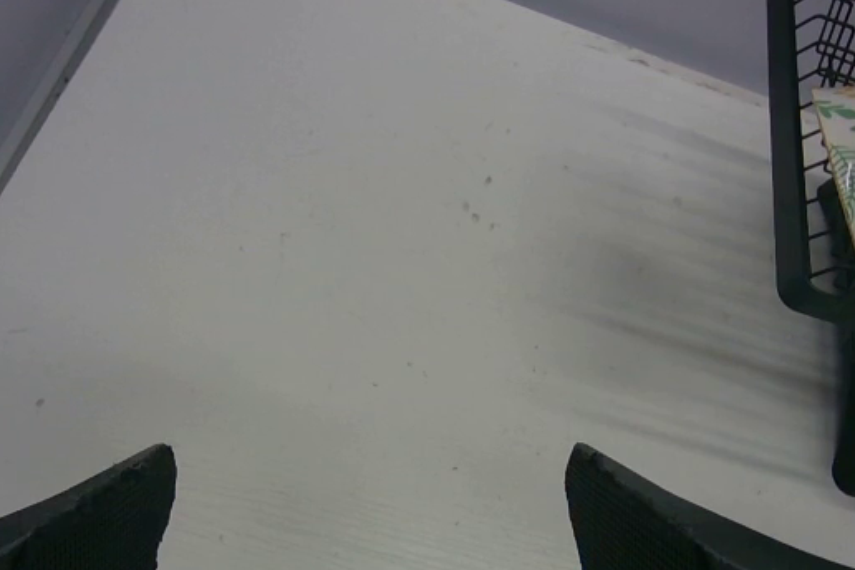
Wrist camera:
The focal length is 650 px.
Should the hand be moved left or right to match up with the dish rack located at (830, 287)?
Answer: Right, no doubt.
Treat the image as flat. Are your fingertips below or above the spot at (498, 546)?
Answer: In the image, the fingertips are above the spot at (498, 546).
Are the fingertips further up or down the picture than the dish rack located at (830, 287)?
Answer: The fingertips are further down in the picture.
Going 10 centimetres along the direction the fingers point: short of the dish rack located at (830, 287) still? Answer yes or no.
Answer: yes
